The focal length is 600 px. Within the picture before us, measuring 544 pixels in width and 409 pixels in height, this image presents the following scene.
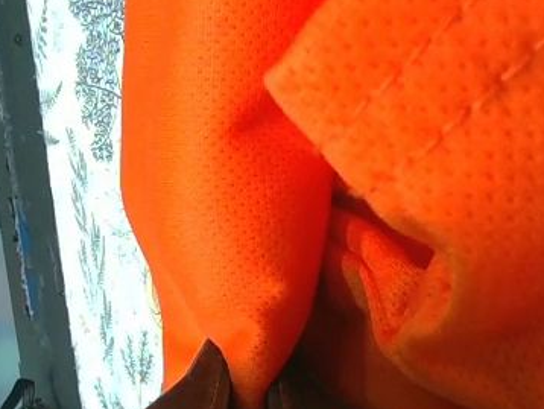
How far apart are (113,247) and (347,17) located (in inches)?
7.15

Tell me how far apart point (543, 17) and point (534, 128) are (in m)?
0.012

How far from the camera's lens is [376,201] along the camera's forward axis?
7.8 centimetres

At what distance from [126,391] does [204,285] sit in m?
0.165

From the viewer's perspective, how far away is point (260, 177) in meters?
0.100

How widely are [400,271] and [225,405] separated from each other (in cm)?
3.6

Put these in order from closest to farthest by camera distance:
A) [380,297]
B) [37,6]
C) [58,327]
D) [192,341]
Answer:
1. [380,297]
2. [192,341]
3. [37,6]
4. [58,327]

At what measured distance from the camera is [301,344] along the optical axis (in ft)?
0.387

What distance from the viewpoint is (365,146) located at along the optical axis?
77mm

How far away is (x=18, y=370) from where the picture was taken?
42.6cm

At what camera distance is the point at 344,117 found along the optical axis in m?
0.078

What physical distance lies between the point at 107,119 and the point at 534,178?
183 millimetres

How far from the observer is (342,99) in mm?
77

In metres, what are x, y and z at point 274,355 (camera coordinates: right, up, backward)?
(0.000, -0.026, -0.103)

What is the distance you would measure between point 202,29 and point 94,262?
0.180m

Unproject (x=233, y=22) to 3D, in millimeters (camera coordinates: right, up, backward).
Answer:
(-6, 29, -97)

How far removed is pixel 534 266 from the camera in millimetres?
72

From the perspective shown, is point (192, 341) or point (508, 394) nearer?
point (508, 394)

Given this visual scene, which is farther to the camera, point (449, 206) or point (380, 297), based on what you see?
point (380, 297)

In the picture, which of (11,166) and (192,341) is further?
(11,166)

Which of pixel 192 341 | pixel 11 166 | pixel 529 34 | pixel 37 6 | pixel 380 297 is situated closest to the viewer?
pixel 529 34

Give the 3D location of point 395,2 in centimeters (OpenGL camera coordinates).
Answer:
(1.5, 2.4, -7.3)

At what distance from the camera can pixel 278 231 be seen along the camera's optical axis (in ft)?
0.331
